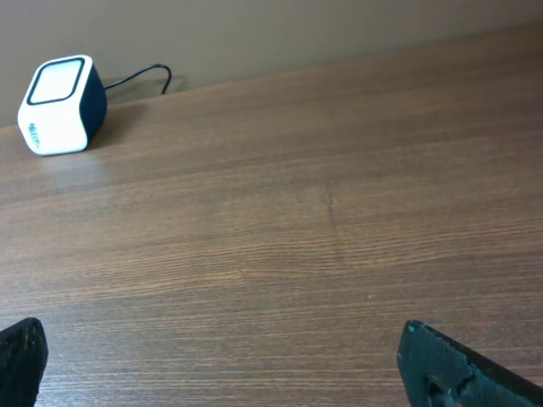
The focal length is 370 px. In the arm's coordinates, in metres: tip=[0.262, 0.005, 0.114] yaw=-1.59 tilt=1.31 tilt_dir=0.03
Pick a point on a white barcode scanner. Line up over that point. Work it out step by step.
White barcode scanner: at (61, 113)
Going straight down, the gripper lands: below the image
Gap right in the image: about -0.221 m
Gap up in the image: about 0.366 m
Image right, in the arm's axes = (cos(yaw), sin(yaw)) = (cos(-1.59), sin(-1.59)) = (-0.019, -1.000)
Image up, in the arm's axes = (-sin(yaw), cos(yaw)) = (1.000, -0.019)
Move = gap right * image right + gap up * image up = -0.221 * (-0.019, -1.000) + 0.366 * (1.000, -0.019) = (0.370, 0.214) m
New position = tip + move = (0.262, 0.005) + (0.370, 0.214) = (0.632, 0.219) m
Length of the move = sqrt(0.370^2 + 0.214^2) = 0.427 m
Lined up to begin with (within 0.02 m)? 0.427 >= 0.02, so no
